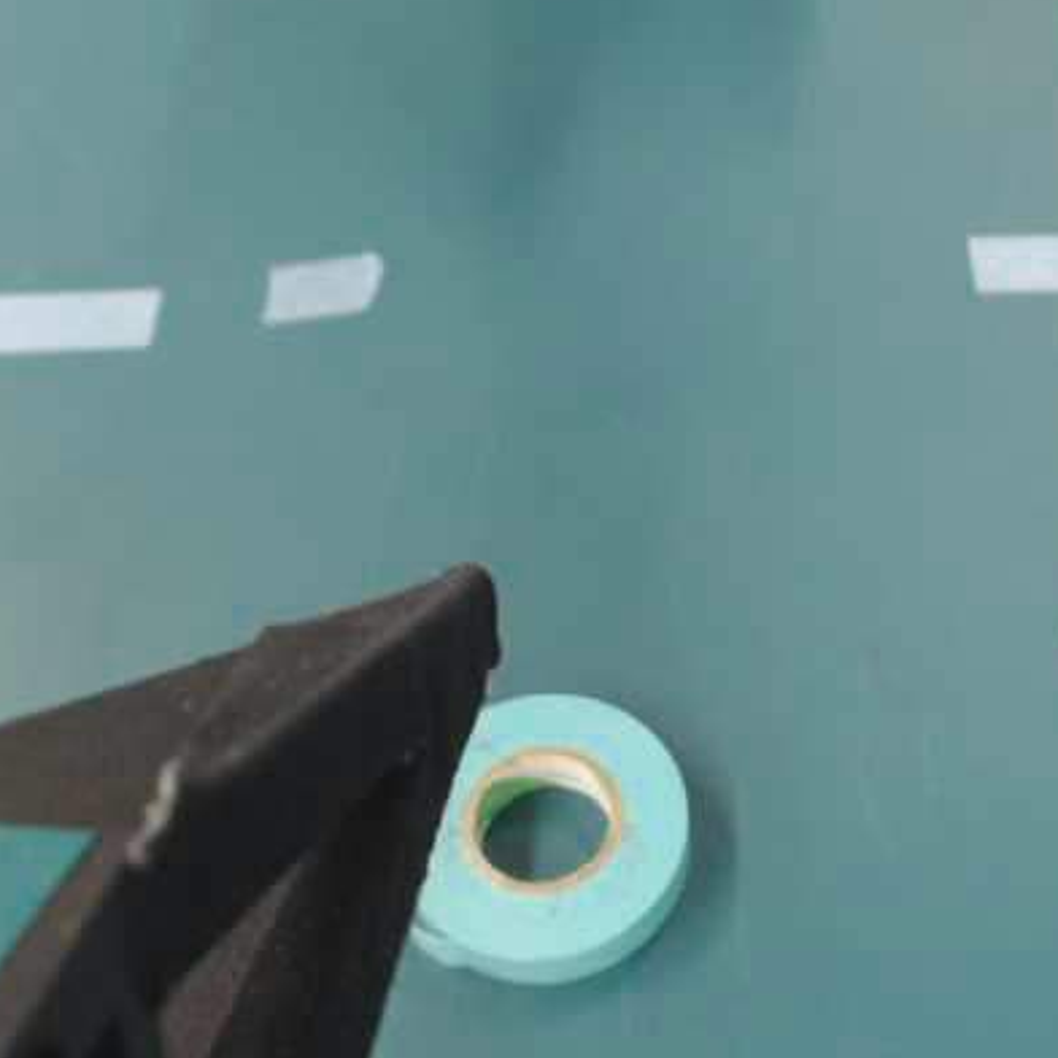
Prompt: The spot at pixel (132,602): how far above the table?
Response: It's 0.0 centimeters up.

